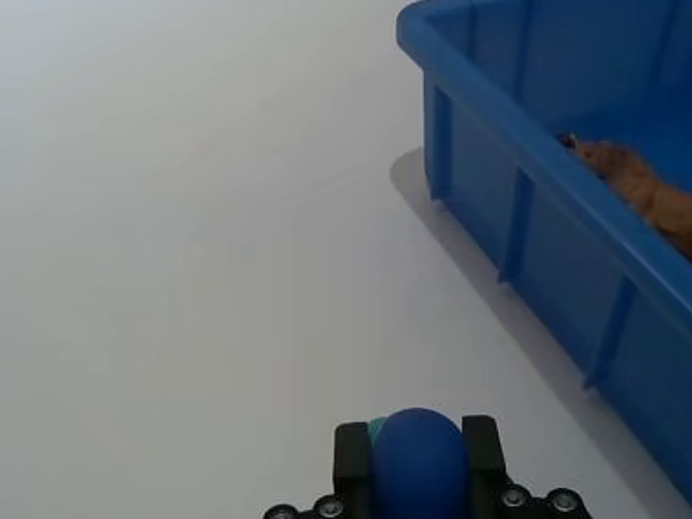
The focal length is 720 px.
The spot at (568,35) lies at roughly 247 millimeters from the camera.
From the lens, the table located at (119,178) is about 277 millimeters away.
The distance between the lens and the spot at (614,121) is 283 millimeters.
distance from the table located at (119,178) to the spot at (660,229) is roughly 193 millimeters
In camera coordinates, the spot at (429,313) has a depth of 241 millimeters.
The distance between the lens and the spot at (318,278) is 251 millimeters.
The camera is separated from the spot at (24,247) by 253 millimeters.
